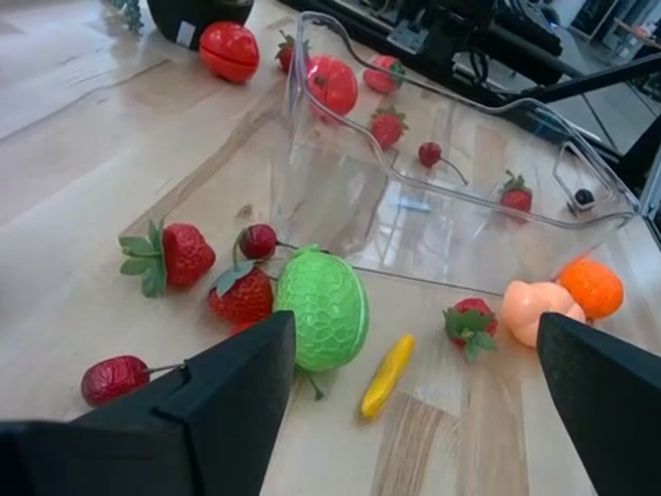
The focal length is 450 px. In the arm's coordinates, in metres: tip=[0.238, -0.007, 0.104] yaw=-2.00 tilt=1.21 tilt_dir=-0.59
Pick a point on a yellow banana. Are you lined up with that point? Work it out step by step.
Yellow banana: pixel (397, 358)
Going straight down, the gripper lands at: (301, 483)
Gap right in the image ≈ 0.038 m
Gap up in the image ≈ 0.059 m
Image right, in the arm's axes = (cos(yaw), sin(yaw)) = (cos(-2.00), sin(-2.00)) = (-0.416, -0.909)
Image up, in the arm's axes = (-sin(yaw), cos(yaw)) = (0.909, -0.416)
Move = gap right × image right + gap up × image up = 0.038 × (-0.416, -0.909) + 0.059 × (0.909, -0.416) = (0.038, -0.059) m
Target = tip + move = (0.238, -0.007) + (0.038, -0.059) = (0.276, -0.066) m
Length of the move = √(0.038² + (-0.059)²) = 0.070 m
Lined up (within 0.02 m)? 0.070 ≥ 0.02, so no
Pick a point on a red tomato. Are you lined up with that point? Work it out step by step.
Red tomato: pixel (229, 47)
Going straight down, the gripper lands at: (301, 483)
Gap right in the image ≈ -0.107 m
Gap up in the image ≈ 0.301 m
Image right, in the arm's axes = (cos(yaw), sin(yaw)) = (cos(-2.00), sin(-2.00)) = (-0.416, -0.909)
Image up, in the arm's axes = (-sin(yaw), cos(yaw)) = (0.909, -0.416)
Move = gap right × image right + gap up × image up = -0.107 × (-0.416, -0.909) + 0.301 × (0.909, -0.416) = (0.318, -0.028) m
Target = tip + move = (0.238, -0.007) + (0.318, -0.028) = (0.556, -0.035) m
Length of the move = √(0.318² + (-0.028)²) = 0.319 m
Lined up (within 0.02 m)? 0.319 ≥ 0.02, so no
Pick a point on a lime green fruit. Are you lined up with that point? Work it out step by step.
Lime green fruit: pixel (321, 291)
Going straight down, the gripper lands at: (301, 483)
Gap right in the image ≈ -0.009 m (measured parallel to the ground, though from here the point appears right of the landing spot)
Gap up in the image ≈ 0.071 m
Image right, in the arm's axes = (cos(yaw), sin(yaw)) = (cos(-2.00), sin(-2.00)) = (-0.416, -0.909)
Image up, in the arm's axes = (-sin(yaw), cos(yaw)) = (0.909, -0.416)
Move = gap right × image right + gap up × image up = -0.009 × (-0.416, -0.909) + 0.071 × (0.909, -0.416) = (0.068, -0.021) m
Target = tip + move = (0.238, -0.007) + (0.068, -0.021) = (0.306, -0.028) m
Length of the move = √(0.068² + (-0.021)²) = 0.071 m
Lined up (within 0.02 m)? 0.071 ≥ 0.02, so no
